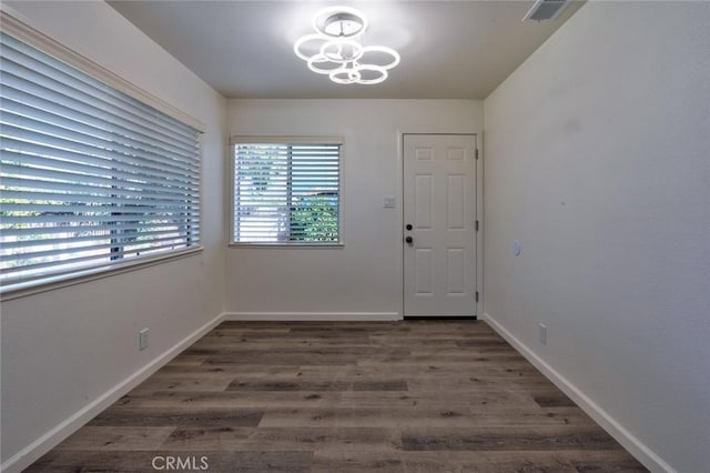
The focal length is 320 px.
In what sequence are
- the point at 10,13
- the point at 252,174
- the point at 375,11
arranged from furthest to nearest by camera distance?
1. the point at 252,174
2. the point at 375,11
3. the point at 10,13

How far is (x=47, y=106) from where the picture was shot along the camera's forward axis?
5.01 ft

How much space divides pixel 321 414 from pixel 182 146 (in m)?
2.32

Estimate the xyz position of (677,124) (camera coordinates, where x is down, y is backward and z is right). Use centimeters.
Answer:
(-46, -133, 134)

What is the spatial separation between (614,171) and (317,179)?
2515mm

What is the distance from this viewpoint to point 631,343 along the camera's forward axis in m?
1.56

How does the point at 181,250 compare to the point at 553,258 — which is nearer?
the point at 553,258

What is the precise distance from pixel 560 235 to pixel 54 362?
2988 mm

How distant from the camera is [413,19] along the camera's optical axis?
201 cm

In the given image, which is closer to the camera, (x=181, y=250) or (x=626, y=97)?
(x=626, y=97)

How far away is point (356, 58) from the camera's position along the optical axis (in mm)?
2109

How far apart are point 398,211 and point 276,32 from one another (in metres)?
1.98

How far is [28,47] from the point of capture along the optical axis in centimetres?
145

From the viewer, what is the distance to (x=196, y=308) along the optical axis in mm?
2918

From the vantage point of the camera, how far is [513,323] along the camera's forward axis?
2.83 meters

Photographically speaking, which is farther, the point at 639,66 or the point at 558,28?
the point at 558,28

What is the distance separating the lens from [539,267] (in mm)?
2389

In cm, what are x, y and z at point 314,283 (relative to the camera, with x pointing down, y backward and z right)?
(52, -348, -44)

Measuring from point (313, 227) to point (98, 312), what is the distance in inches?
79.2

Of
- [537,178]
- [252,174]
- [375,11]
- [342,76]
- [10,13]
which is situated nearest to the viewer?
[10,13]

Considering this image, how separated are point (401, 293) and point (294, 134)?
207 centimetres

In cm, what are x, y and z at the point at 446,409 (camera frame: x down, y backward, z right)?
(102, -188, 54)

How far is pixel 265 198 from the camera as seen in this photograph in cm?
345
